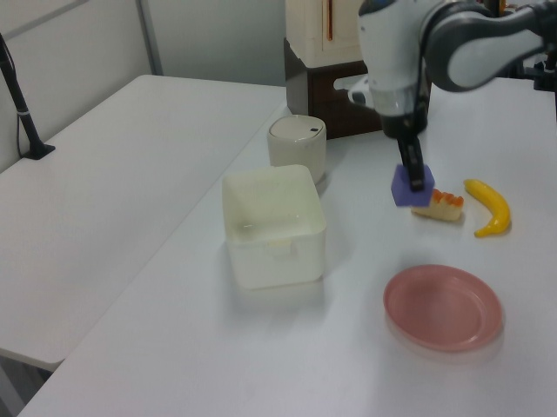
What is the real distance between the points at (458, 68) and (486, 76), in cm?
4.5
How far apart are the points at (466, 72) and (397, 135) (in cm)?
19.7
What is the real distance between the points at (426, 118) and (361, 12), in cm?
21.4
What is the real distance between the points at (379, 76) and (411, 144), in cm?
14.0
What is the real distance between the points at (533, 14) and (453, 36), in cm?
10.1
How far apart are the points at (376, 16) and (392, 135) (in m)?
0.210
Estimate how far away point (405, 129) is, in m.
0.869
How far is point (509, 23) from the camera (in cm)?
68.5
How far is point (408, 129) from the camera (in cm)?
86.9
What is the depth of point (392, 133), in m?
0.886
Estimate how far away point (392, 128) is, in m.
0.877
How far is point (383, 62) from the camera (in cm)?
78.6
